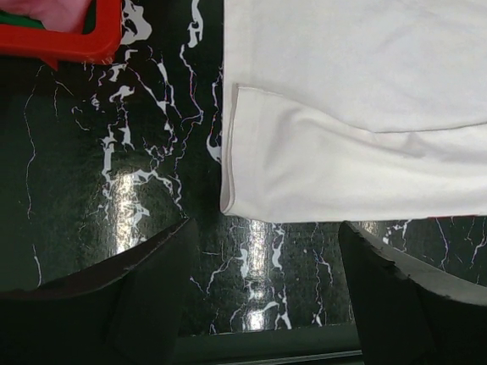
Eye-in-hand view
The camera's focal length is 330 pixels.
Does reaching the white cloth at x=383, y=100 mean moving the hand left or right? My answer: right.
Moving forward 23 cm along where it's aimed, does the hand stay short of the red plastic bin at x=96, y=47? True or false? False.
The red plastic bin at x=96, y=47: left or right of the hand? Easy: left.
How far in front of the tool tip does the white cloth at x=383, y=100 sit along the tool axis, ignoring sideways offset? Approx. 0.216 m.
